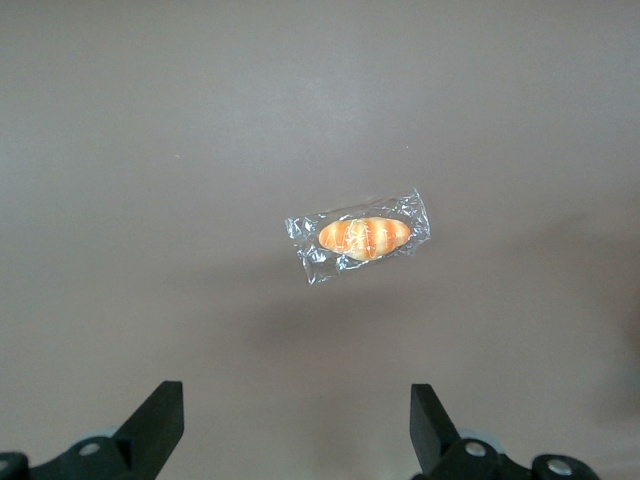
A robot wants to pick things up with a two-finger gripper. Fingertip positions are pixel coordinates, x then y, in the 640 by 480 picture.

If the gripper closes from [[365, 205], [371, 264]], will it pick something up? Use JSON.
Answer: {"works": true}

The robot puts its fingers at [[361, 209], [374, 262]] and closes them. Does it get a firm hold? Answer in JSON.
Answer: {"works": true}

